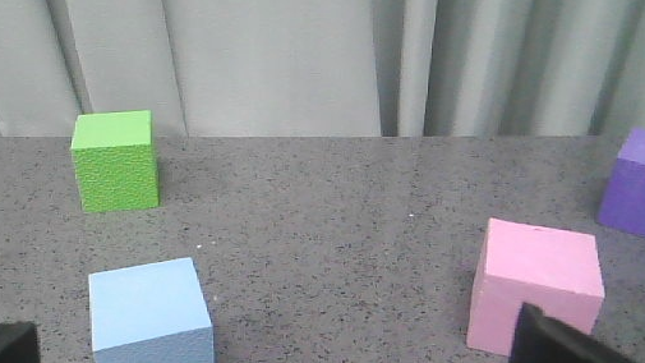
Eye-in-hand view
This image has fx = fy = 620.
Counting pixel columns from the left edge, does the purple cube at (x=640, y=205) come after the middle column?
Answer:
yes
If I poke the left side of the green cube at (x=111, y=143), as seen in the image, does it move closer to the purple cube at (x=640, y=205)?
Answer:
yes
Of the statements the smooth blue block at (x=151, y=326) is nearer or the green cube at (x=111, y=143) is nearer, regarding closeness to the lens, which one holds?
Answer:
the smooth blue block is nearer
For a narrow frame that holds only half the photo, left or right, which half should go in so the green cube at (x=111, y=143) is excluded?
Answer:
right
